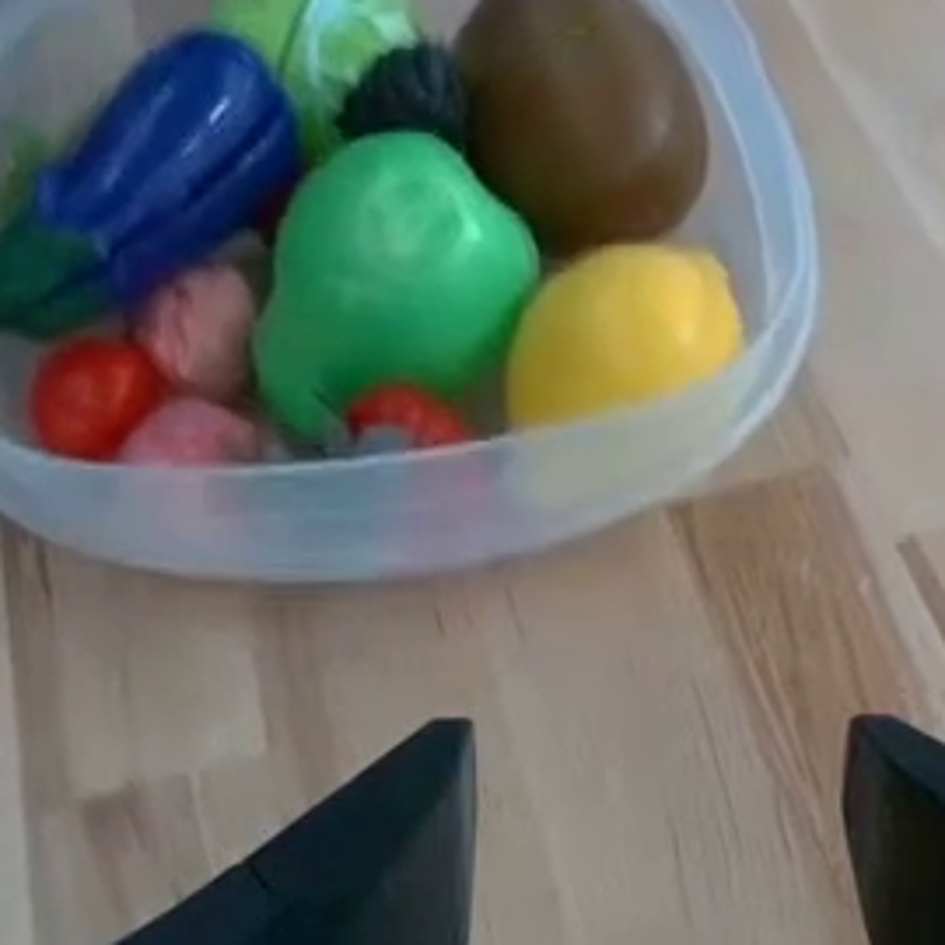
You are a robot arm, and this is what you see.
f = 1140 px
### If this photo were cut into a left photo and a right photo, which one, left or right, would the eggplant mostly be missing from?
right

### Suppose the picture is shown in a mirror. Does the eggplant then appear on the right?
yes

